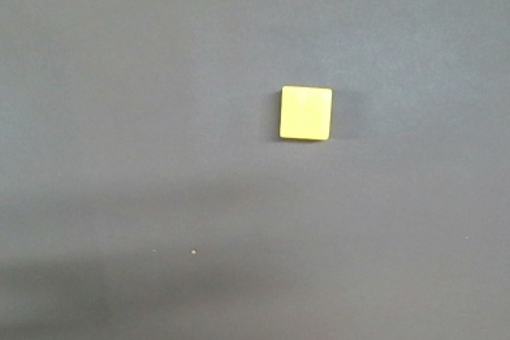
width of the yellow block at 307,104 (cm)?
roughly 4.8 cm
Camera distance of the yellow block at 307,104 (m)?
roughly 0.502 m
